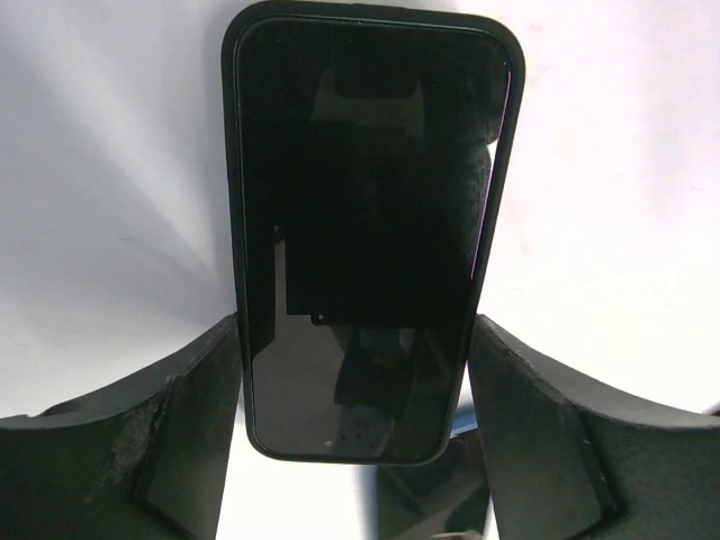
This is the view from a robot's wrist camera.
Input: Let me know the depth of the point at (375,515). Reply in plain English.
Output: The point at (375,515) sits about 23.1 centimetres away.
Input: From where this photo was taken, how far away is the point at (378,109)? Reply in plain English.
Output: Roughly 11.7 centimetres from the viewpoint.
Input: Depth of the point at (444,358) from the viewer? Reply in plain English.
Output: The point at (444,358) sits about 15.2 centimetres away.
